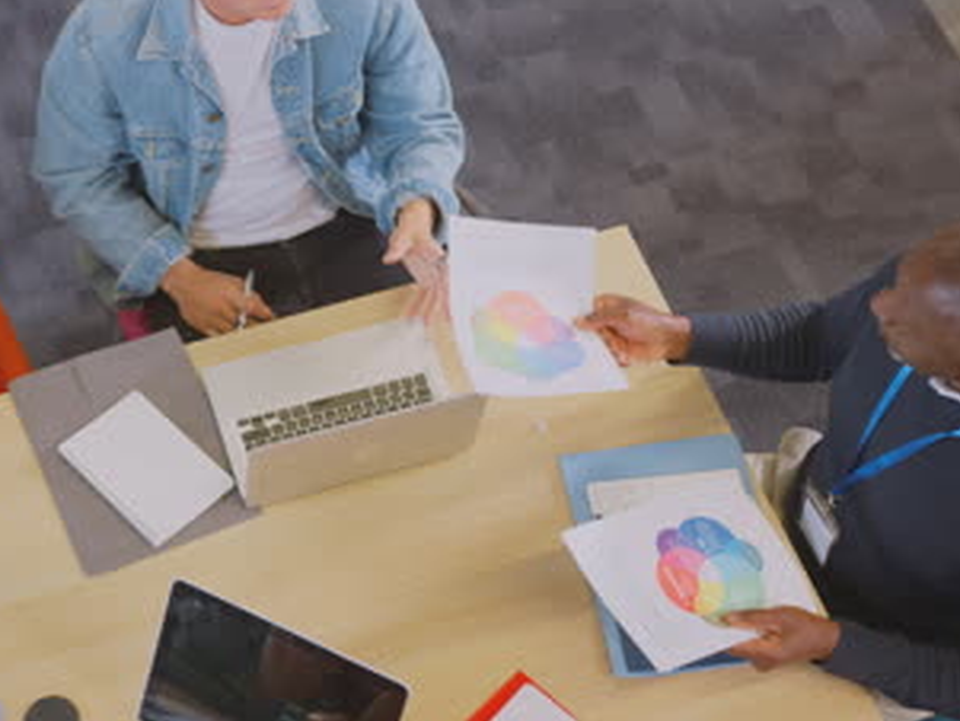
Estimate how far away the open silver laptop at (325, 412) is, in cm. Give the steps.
Edges: (229, 465), (484, 398)
True span ≈ 35.9 cm
Span in pixels = √((484 − 229)² + (465 − 398)²) = 264 px
Focal length ≈ 1290 px
Depth = focal length × true span / span in pixels = 1290 × 35.9 / 264 = 175.4 cm
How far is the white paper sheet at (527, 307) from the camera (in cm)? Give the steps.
Edges: (451, 220), (626, 388)
True span ≈ 33.5 cm
Span in pixels = √((626 − 451)² + (388 − 220)²) = 243 px
Depth = focal length × true span / span in pixels = 1290 × 33.5 / 243 = 177.8 cm
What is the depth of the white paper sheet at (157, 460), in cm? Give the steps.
Edges: (96, 416), (198, 518)
True span ≈ 19.5 cm
Span in pixels = √((198 − 96)² + (518 − 416)²) = 144 px
Depth = focal length × true span / span in pixels = 1290 × 19.5 / 144 = 174.7 cm
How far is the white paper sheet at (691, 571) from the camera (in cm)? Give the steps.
Edges: (609, 613), (778, 533)
True span ≈ 24.0 cm
Span in pixels = √((778 − 609)² + (613 − 533)²) = 187 px
Depth = focal length × true span / span in pixels = 1290 × 24.0 / 187 = 165.6 cm
